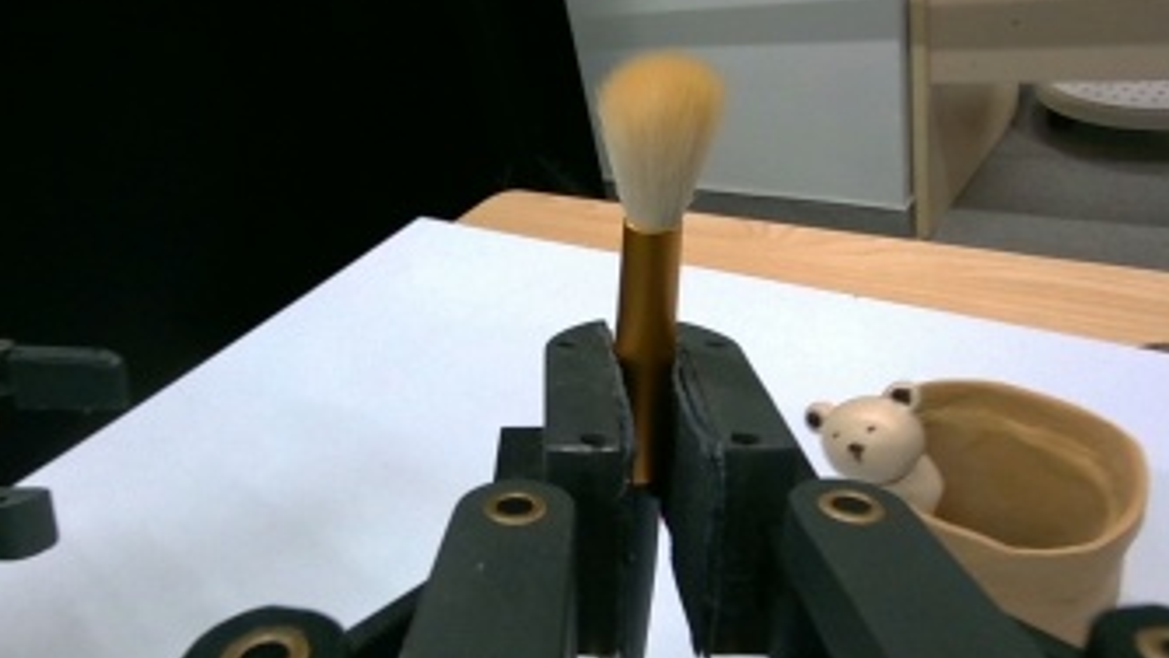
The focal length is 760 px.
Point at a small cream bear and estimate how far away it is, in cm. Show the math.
Location: (873, 432)
Opposite edges: (833, 468), (924, 444)
Span in pixels = √((924 − 833)² + (468 − 444)²) = 94 px
Real span ≈ 2.5 cm
Distance from the camera = focal length × real span ÷ span in pixels = 760 × 2.5 ÷ 94 = 20.2 cm
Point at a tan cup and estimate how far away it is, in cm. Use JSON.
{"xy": [1037, 523], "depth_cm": 24.8}
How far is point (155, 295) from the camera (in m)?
1.313
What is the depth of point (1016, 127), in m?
1.791
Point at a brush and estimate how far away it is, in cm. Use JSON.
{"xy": [666, 138], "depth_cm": 8.5}
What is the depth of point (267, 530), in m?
0.395
